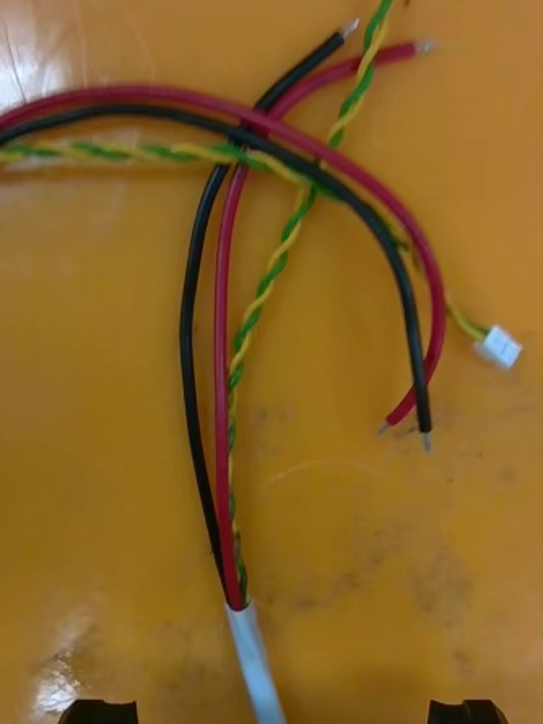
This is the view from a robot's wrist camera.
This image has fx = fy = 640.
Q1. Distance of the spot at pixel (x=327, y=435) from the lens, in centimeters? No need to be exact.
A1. 10 cm.

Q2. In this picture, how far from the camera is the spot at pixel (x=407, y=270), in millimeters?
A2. 91 mm.

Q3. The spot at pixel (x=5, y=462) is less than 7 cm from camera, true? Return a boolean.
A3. False

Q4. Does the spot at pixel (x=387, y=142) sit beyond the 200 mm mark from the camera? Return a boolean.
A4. False

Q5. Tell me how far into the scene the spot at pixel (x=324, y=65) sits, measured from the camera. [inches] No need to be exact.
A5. 4 in.

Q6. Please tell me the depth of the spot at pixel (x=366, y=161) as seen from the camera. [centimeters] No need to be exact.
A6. 9 cm.

